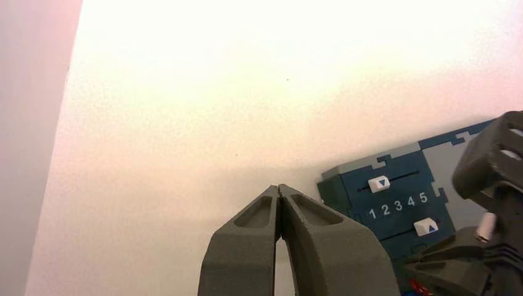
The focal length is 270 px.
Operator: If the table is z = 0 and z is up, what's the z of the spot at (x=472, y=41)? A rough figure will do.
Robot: 0.00 m
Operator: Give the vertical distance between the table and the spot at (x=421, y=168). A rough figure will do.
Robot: 0.09 m
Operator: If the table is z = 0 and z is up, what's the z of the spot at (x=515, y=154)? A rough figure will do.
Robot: 0.26 m
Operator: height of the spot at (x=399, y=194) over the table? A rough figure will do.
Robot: 0.09 m
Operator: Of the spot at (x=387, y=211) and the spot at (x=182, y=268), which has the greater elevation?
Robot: the spot at (x=387, y=211)
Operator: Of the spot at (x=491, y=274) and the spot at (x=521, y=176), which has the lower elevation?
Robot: the spot at (x=491, y=274)
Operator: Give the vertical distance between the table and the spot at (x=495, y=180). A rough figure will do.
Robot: 0.27 m
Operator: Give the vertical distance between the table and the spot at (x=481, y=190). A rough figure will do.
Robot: 0.26 m
